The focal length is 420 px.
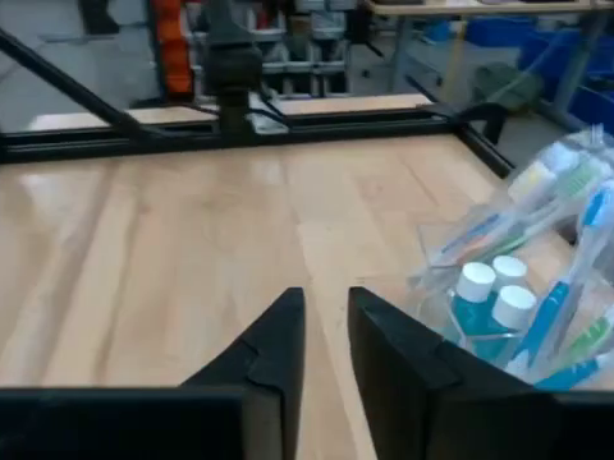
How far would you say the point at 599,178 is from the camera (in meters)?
0.258

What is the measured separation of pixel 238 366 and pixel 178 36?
8.535 feet

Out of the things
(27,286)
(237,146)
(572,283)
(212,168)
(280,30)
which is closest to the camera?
(572,283)

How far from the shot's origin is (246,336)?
0.244 ft

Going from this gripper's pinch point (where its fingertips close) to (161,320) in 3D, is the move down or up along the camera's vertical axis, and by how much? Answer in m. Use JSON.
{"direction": "down", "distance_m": 0.064}

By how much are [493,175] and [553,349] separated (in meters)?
0.386

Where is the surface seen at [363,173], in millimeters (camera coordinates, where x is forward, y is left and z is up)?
(595, -80, 81)

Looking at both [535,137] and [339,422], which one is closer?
[339,422]

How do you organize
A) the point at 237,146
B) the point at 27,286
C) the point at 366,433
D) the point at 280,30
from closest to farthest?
the point at 366,433 → the point at 27,286 → the point at 237,146 → the point at 280,30

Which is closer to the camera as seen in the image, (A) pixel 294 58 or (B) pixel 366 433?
(B) pixel 366 433

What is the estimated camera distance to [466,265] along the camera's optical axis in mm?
305

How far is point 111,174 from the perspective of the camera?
574 mm

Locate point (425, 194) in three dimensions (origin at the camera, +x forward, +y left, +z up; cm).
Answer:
(55.3, -15.4, 4.6)

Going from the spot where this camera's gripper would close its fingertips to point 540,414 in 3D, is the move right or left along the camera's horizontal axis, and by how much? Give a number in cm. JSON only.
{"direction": "right", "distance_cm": 1.7}

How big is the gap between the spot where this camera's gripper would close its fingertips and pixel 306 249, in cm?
34.9

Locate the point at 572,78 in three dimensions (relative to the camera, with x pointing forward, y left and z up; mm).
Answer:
(2721, -1692, 969)

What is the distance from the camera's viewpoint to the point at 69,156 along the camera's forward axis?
1.974 feet

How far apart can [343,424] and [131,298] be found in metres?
0.229

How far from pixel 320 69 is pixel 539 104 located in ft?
5.674

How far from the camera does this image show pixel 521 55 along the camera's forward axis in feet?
10.649

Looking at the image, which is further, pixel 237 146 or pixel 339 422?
pixel 237 146

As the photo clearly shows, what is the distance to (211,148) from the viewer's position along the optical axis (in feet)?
2.095

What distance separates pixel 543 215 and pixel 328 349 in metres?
0.193

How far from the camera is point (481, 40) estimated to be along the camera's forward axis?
3532mm

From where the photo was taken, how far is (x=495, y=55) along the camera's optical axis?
3496 mm

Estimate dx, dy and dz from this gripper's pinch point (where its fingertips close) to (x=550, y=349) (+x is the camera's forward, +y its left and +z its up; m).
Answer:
(0.151, -0.145, -0.054)

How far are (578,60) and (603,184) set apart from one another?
3.016m
